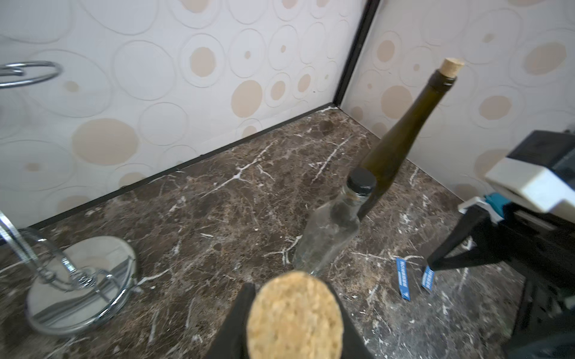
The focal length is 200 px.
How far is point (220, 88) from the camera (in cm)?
49.8
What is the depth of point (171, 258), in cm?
38.6
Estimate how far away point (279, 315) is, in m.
0.065
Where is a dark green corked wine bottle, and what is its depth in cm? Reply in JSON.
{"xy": [386, 156], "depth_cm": 34.0}
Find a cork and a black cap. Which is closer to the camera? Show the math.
Cork: pixel (294, 319), depth: about 6.4 cm
Black cap: pixel (362, 181), depth: about 20.4 cm
Depths: 6.4 < 20.4
Answer: cork
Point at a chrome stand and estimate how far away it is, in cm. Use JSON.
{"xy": [75, 298], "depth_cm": 31.3}
